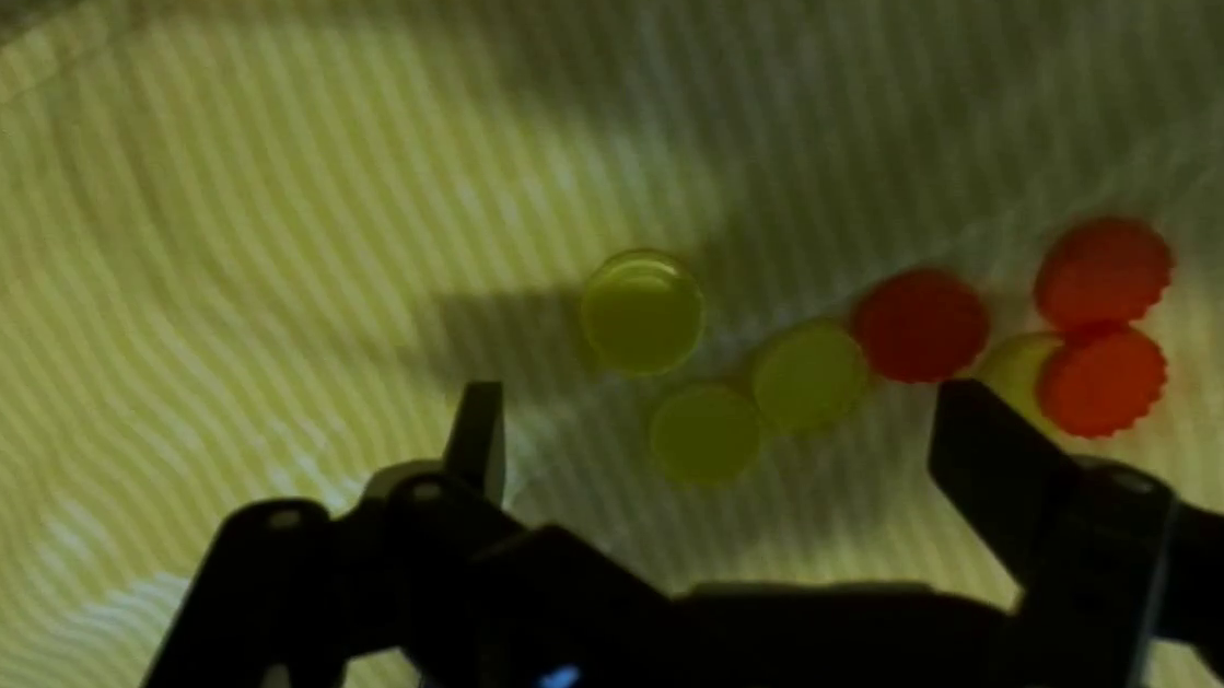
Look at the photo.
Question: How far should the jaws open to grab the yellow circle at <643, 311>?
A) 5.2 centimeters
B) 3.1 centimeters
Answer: B) 3.1 centimeters

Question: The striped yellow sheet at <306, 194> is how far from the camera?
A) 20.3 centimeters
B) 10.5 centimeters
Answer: A) 20.3 centimeters

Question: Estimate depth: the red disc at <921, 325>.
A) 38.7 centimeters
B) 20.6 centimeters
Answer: B) 20.6 centimeters

